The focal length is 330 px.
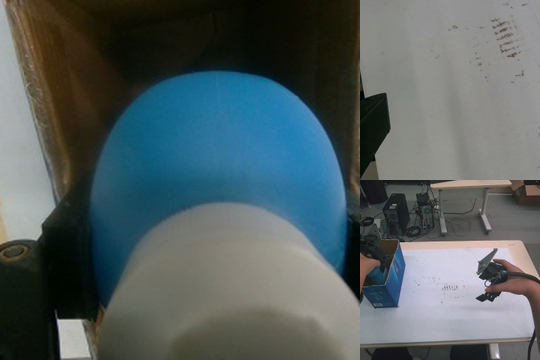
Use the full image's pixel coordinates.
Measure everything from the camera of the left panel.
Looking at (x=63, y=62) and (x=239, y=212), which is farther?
(x=63, y=62)

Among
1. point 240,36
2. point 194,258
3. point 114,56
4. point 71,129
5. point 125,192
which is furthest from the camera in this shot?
point 240,36

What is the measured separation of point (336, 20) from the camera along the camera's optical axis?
10.1 cm

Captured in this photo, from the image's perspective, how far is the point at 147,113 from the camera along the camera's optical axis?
80 mm

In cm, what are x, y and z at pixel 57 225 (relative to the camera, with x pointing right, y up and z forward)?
(-2.9, -1.1, 7.6)

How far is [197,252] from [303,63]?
10.8 cm

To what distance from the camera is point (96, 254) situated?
0.264ft

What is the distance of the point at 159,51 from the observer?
0.243m

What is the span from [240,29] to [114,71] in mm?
103

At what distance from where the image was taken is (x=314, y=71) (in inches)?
4.80

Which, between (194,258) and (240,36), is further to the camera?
(240,36)

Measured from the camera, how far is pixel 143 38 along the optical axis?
0.240 metres

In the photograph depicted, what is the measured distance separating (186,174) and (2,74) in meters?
0.247

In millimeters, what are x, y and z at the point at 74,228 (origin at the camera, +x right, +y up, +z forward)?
(-25, -12, 76)

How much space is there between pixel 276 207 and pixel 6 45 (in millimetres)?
260

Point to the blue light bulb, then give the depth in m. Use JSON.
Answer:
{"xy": [218, 170], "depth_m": 0.072}

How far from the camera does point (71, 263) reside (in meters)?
0.078

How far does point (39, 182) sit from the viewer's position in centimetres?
28.2
